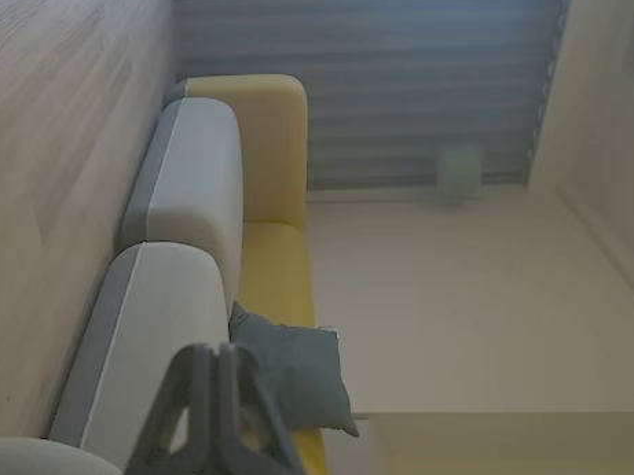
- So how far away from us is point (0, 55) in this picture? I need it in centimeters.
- 120 centimeters
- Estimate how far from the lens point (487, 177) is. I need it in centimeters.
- 435 centimeters
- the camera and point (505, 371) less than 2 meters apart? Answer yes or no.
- no
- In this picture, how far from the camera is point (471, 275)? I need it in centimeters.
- 356 centimeters
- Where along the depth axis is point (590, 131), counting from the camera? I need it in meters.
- 4.17 meters
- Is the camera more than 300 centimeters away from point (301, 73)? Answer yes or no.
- yes
